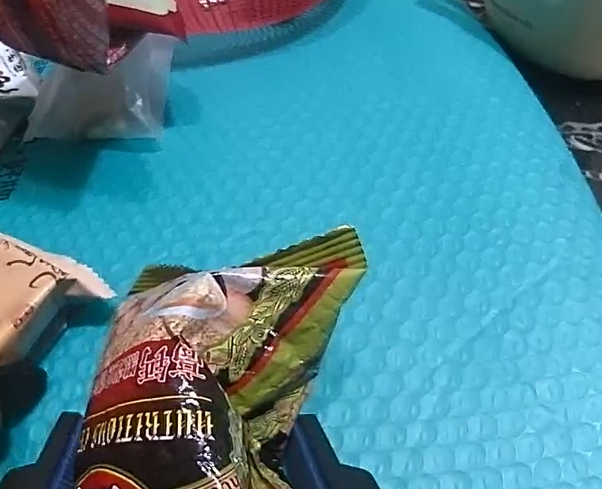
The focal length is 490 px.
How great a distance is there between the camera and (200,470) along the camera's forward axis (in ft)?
0.243

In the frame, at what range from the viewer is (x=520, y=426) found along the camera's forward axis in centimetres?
12.3

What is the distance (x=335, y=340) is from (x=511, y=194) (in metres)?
0.089

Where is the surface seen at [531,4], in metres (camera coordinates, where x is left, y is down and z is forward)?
(-0.120, -0.118, 0.202)

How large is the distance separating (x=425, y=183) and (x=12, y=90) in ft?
0.650

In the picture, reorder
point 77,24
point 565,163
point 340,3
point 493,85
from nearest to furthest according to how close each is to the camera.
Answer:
point 77,24
point 565,163
point 493,85
point 340,3

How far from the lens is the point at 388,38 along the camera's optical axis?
0.242m

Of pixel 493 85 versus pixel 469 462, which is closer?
pixel 469 462

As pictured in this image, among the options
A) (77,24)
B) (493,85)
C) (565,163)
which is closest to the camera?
(77,24)

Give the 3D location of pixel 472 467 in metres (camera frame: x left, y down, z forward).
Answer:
(-0.050, 0.058, 0.118)

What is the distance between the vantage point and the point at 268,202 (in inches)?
7.05

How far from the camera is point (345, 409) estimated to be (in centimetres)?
13.1

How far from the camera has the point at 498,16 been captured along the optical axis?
23.5 cm

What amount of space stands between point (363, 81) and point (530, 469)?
0.572 ft

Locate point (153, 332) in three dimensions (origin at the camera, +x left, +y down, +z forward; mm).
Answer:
(30, 18, 96)

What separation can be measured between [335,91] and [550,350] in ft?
0.471

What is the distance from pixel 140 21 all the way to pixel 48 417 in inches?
5.85

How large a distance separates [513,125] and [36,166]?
21.8 cm

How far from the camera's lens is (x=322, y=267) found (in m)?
0.110

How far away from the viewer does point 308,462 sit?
91 mm

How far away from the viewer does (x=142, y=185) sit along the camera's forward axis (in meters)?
0.190

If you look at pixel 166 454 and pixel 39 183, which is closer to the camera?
pixel 166 454

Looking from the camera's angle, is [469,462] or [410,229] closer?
[469,462]
